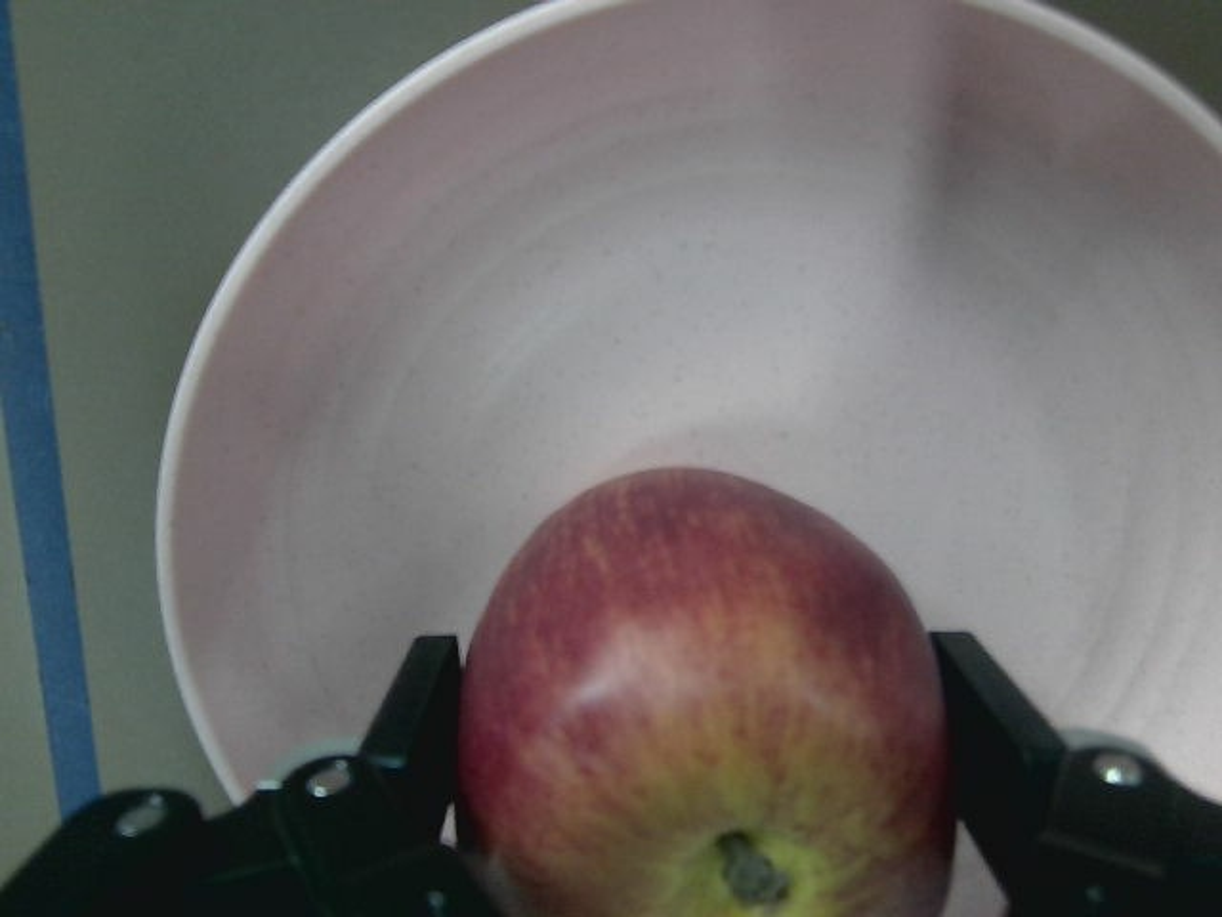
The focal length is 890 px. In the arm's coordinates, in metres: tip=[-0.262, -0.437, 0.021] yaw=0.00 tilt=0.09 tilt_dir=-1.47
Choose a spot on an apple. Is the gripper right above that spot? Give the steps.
Apple: pixel (707, 669)
Spot straight below the gripper: (691, 672)
Gap right in the image ≈ -0.001 m
Gap up in the image ≈ 0.028 m
Image right, in the arm's axes = (cos(yaw), sin(yaw)) = (cos(0.00), sin(0.00)) = (1.000, 0.000)
Image up, in the arm's axes = (-sin(yaw), cos(yaw)) = (0.000, 1.000)
Move = gap right * image right + gap up * image up = -0.001 * (1.000, 0.000) + 0.028 * (0.000, 1.000) = (-0.001, 0.028) m
Goal = tip + move = (-0.262, -0.437) + (-0.001, 0.028) = (-0.263, -0.409) m
Length of the move = sqrt((-0.001)^2 + 0.028^2) = 0.028 m
Lined up (within 0.02 m)? 0.028 >= 0.02, so no
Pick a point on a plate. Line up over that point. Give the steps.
Plate: pixel (575, 287)
Spot straight below the gripper: (691, 672)
Gap right in the image ≈ -0.019 m
Gap up in the image ≈ 0.067 m
Image right, in the arm's axes = (cos(yaw), sin(yaw)) = (cos(0.00), sin(0.00)) = (1.000, 0.000)
Image up, in the arm's axes = (-sin(yaw), cos(yaw)) = (0.000, 1.000)
Move = gap right * image right + gap up * image up = -0.019 * (1.000, 0.000) + 0.067 * (0.000, 1.000) = (-0.019, 0.067) m
Goal = tip + move = (-0.262, -0.437) + (-0.019, 0.067) = (-0.281, -0.370) m
Length of the move = sqrt((-0.019)^2 + 0.067^2) = 0.070 m
Lined up before moving (within 0.02 m)? 0.070 >= 0.02, so no
